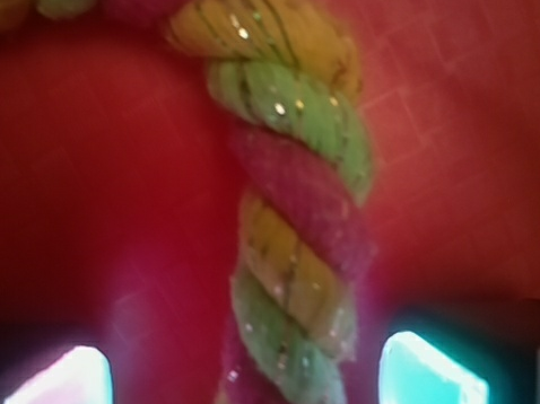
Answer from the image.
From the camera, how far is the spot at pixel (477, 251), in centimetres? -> 7.1 centimetres
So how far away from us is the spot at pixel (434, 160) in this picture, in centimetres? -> 6.7 centimetres
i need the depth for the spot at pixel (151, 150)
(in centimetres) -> 6.0 centimetres
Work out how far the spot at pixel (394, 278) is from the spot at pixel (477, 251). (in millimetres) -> 17 millimetres
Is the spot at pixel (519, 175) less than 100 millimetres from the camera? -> yes
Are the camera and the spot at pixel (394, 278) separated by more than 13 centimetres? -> no
